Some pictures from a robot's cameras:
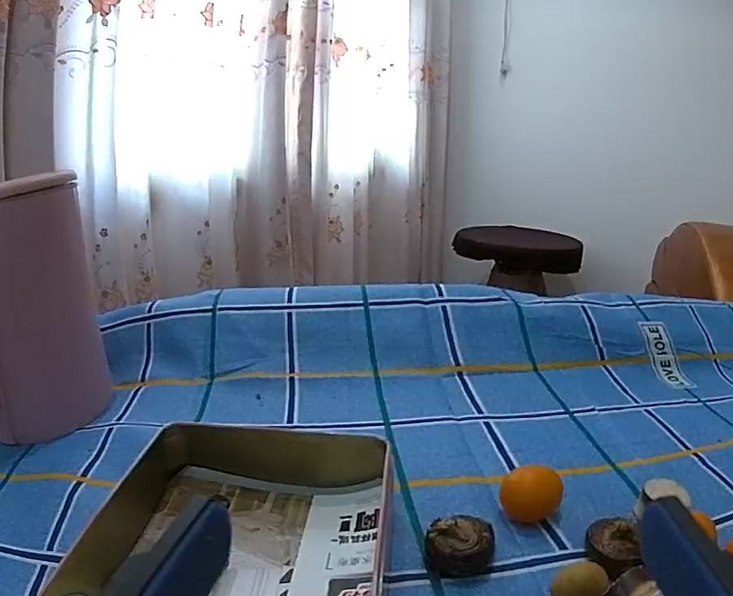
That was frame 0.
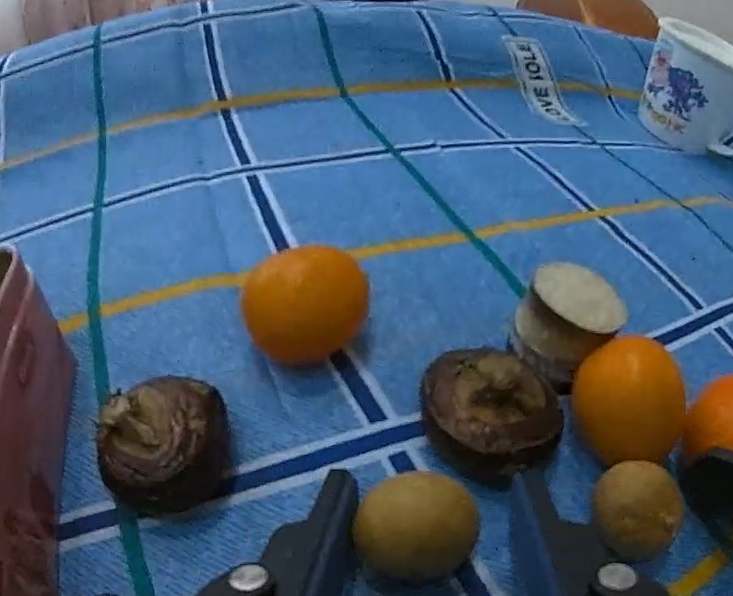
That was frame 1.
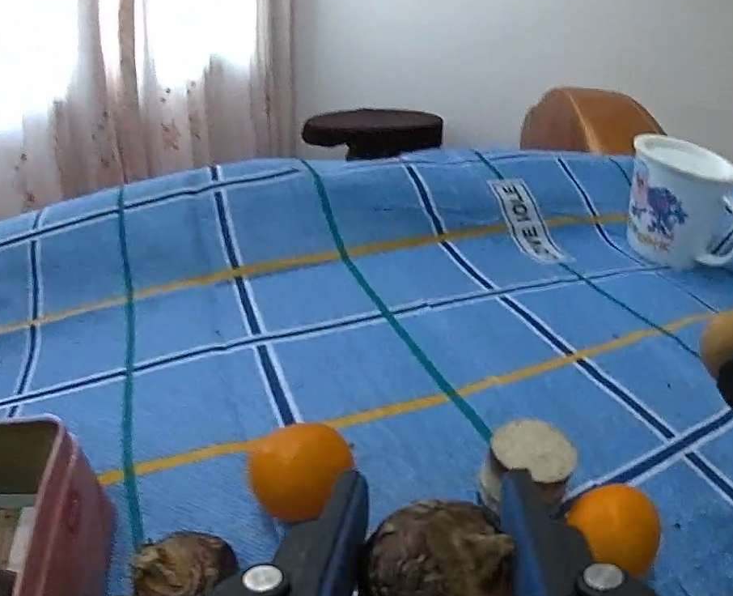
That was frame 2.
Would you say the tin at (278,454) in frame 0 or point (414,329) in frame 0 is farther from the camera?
point (414,329) in frame 0
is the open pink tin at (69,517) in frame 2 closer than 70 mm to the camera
nope
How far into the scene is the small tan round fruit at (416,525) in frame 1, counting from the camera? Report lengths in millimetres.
97 mm
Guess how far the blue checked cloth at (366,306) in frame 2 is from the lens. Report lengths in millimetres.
303 mm
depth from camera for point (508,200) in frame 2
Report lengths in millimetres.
393 mm
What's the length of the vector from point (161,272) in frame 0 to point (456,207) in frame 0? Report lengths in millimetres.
1838 mm
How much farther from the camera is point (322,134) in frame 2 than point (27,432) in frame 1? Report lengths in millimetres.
1886 mm
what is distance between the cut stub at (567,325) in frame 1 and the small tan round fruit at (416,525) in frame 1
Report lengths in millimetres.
75 mm
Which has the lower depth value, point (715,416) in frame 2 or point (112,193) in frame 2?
point (715,416) in frame 2
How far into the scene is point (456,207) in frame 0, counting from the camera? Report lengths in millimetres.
2685 mm
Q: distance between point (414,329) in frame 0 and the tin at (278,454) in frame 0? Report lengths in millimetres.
221 mm
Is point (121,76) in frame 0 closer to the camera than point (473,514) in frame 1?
nope
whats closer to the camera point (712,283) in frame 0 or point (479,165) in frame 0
point (712,283) in frame 0
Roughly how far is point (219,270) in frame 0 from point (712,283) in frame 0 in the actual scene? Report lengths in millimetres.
1414 mm
